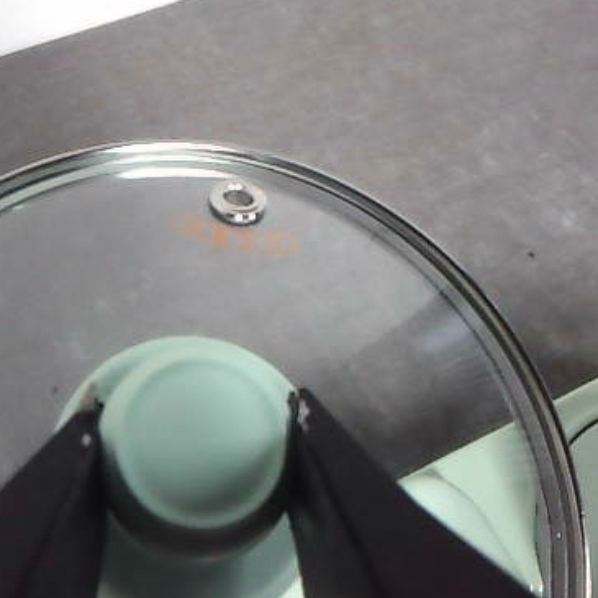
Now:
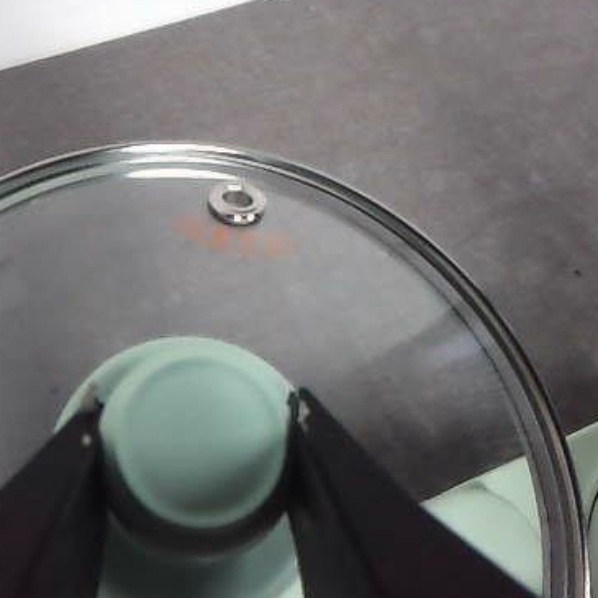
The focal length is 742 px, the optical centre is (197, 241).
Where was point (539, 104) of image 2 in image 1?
[491, 87]
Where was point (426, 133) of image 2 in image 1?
[379, 121]
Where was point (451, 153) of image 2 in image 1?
[404, 139]
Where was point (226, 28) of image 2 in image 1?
[177, 22]
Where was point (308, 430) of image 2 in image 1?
on the gripper
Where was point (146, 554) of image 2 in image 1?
on the gripper
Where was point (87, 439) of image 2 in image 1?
on the gripper
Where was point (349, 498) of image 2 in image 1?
on the gripper
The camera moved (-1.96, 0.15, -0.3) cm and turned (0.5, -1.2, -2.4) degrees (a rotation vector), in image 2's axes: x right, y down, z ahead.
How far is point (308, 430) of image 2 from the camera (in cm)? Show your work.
In image 1: it moves with the camera, so can't triangulate
Depth ~ 10.4 cm
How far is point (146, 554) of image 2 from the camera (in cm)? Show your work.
In image 1: it moves with the camera, so can't triangulate
Depth ~ 10.8 cm
